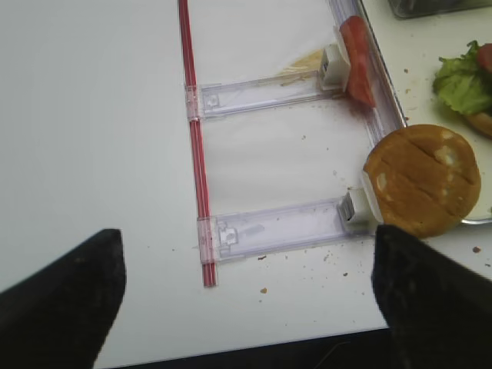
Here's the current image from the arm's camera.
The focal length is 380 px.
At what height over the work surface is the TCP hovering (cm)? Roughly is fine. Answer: I'd estimate 20 centimeters.
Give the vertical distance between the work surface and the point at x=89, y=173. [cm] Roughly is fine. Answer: Its height is 0 centimeters.
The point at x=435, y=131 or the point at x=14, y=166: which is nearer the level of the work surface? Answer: The point at x=14, y=166 is lower.
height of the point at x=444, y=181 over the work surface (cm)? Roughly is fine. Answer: Its height is 6 centimeters.
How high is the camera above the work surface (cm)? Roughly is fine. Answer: It's 32 centimeters up.
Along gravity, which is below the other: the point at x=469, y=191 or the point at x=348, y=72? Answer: The point at x=348, y=72 is lower.
